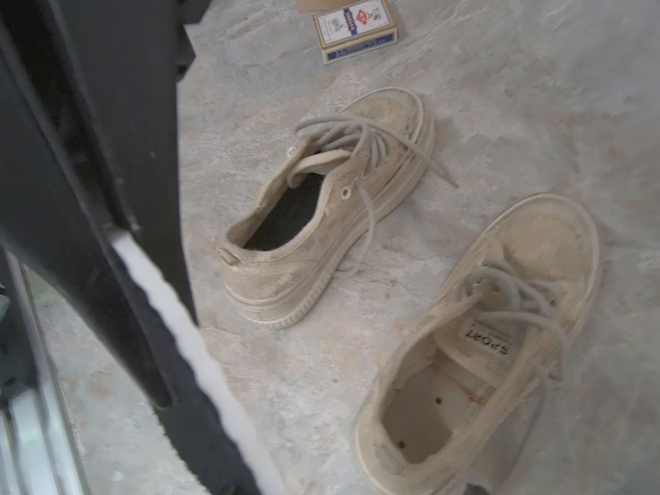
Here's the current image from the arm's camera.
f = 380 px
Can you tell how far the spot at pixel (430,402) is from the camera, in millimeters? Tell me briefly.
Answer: 261 millimeters or so.
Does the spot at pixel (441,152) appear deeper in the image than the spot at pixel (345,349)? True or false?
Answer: True
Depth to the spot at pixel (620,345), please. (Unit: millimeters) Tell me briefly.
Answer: Roughly 279 millimeters.
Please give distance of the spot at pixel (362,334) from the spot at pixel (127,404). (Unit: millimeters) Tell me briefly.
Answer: I get 214 millimeters.
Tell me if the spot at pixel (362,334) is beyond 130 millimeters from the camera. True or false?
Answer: True
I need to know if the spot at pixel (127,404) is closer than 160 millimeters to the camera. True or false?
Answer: False
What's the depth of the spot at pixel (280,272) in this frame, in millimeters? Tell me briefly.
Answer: Around 285 millimeters.
